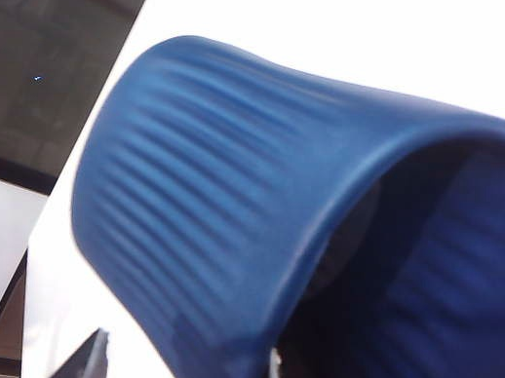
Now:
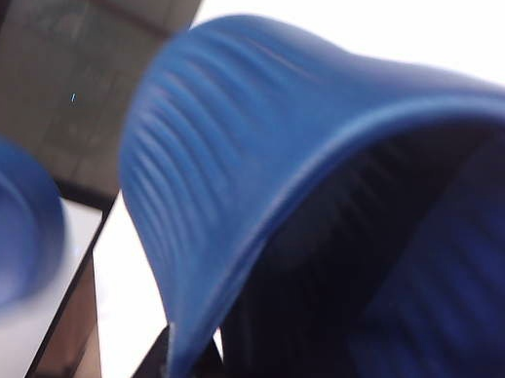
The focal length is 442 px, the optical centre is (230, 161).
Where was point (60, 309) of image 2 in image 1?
[6, 300]
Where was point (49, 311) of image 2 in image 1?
out of view
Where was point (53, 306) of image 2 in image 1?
out of view
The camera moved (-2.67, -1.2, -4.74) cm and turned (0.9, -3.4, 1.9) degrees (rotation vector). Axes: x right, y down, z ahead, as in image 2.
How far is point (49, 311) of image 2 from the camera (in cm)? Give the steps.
Match in image 1: out of view, so can't triangulate
Estimated depth ~ 110.2 cm
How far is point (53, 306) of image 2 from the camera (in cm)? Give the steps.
Match in image 1: out of view, so can't triangulate
Estimated depth ~ 110.0 cm
